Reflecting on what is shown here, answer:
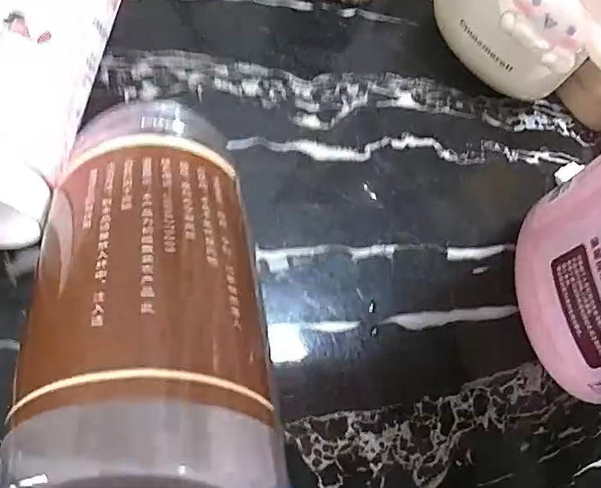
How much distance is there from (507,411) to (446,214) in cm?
9.6

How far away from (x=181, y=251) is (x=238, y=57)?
6.42 inches

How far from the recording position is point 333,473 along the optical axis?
179mm

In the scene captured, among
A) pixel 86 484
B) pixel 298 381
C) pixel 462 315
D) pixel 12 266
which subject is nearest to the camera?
pixel 86 484

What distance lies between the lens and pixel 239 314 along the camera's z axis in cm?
10.9

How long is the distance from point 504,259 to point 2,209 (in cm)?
22.8

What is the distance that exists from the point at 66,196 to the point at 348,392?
12.6 centimetres

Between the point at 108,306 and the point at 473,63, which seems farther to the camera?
the point at 473,63

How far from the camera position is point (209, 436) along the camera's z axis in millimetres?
84

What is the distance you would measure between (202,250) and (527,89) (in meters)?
0.263

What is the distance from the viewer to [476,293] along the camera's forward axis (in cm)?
23.9

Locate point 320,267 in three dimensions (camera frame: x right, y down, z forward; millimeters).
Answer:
(8, 9, 211)

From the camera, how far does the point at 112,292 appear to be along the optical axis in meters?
0.098

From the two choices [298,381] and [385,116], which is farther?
[385,116]

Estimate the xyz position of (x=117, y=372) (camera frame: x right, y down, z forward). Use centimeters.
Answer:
(-3.2, 2.3, 8.6)

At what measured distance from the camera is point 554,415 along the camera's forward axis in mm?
232

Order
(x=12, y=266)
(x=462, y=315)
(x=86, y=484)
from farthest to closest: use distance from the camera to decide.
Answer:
1. (x=462, y=315)
2. (x=12, y=266)
3. (x=86, y=484)

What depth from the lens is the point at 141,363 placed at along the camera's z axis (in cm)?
8.8

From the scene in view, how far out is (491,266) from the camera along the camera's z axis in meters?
0.249

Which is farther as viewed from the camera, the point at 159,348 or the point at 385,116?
the point at 385,116

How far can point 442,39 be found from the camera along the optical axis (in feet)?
1.041

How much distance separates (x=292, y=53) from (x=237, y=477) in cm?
22.2

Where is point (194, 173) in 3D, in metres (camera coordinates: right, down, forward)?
(-0.026, -0.018, 0.130)
